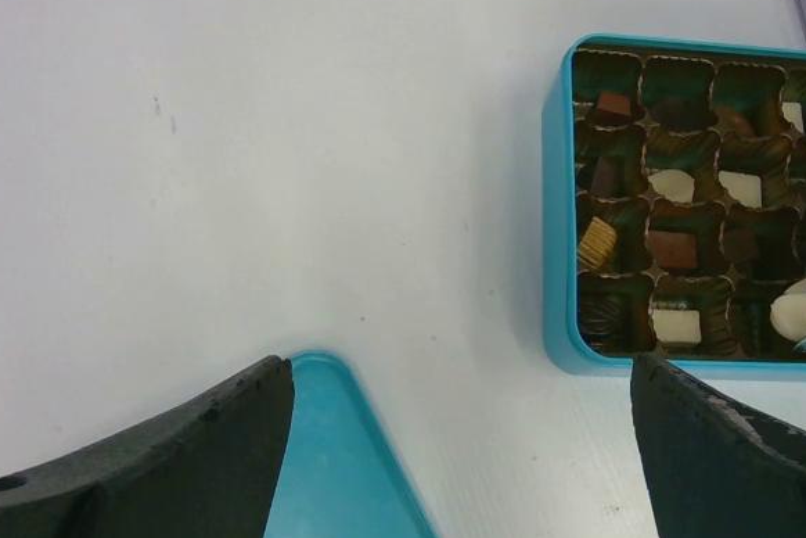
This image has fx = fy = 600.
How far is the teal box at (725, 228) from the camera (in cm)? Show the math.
Real span ≈ 18.6 cm
Opposite edges: (725, 45), (725, 377)
Span in pixels = 377 - 45 = 332 px
Depth = focal length × real span / span in pixels = 600 × 18.6 / 332 = 33.6 cm
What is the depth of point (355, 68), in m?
0.37
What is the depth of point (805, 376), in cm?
31.4
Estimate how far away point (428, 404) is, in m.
0.33
